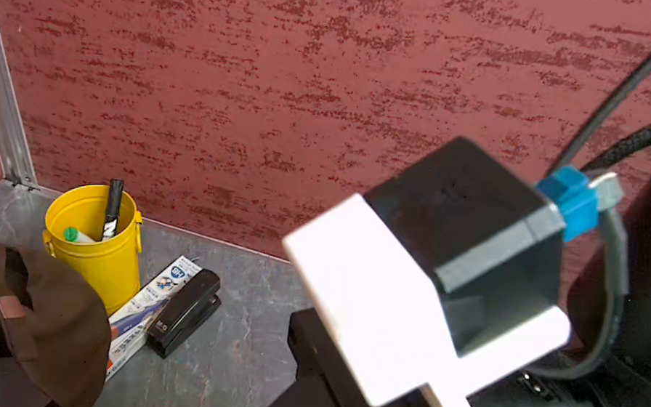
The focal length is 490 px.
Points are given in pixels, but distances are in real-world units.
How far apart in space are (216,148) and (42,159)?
0.305m

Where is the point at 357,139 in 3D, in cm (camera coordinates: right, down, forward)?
(2.9, -6.6, 59.7)

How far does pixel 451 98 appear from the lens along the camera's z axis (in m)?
0.557

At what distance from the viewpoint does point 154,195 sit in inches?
27.44

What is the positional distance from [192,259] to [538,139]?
1.307 feet

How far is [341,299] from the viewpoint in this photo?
0.097 meters

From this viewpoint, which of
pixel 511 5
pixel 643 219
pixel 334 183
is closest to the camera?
pixel 643 219

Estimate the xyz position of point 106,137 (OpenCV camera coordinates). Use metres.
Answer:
(-0.310, -0.089, 0.654)

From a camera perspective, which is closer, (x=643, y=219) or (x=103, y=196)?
(x=643, y=219)

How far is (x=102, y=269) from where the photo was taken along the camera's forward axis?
0.479m

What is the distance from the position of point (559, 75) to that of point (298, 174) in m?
0.273

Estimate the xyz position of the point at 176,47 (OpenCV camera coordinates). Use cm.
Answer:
(-17.6, -17.0, 56.8)

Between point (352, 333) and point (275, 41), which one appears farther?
point (275, 41)

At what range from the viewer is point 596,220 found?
12.4cm

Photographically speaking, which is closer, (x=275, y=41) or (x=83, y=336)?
(x=83, y=336)

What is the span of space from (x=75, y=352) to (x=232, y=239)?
0.355m

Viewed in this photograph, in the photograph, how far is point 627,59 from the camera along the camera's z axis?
20.36 inches

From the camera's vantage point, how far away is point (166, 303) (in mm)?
539

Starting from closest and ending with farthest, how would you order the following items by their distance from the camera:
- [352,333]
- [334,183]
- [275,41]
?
1. [352,333]
2. [275,41]
3. [334,183]

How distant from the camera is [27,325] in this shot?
1.133 feet

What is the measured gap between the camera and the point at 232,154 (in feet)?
2.086

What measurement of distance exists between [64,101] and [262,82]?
0.292 meters
